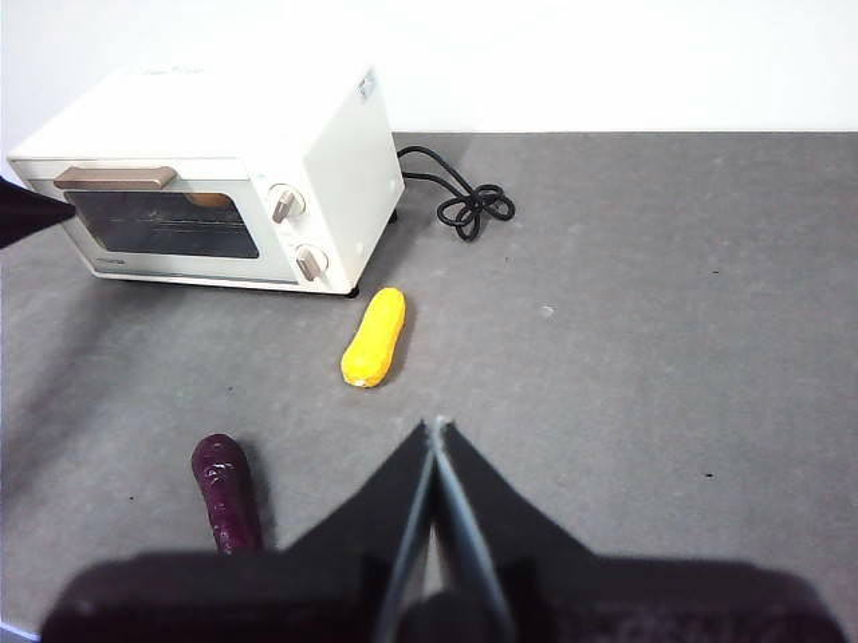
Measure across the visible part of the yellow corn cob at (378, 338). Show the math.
Physical size ~ 4.3 cm
Opposite edges: (358, 328), (395, 347)
Size in the image = sqrt((395 - 358)**2 + (347 - 328)**2) = 42 px
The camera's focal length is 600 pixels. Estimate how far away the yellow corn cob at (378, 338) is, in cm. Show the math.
Distance = focal length * physical size / size in the image = 600 * 4.3 / 42 = 61.4 cm
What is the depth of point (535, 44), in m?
0.812
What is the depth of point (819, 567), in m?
0.431
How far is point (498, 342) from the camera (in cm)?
62.6
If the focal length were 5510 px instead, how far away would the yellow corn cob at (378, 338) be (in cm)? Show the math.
Distance = focal length * physical size / size in the image = 5510 * 4.3 / 42 = 564.1 cm
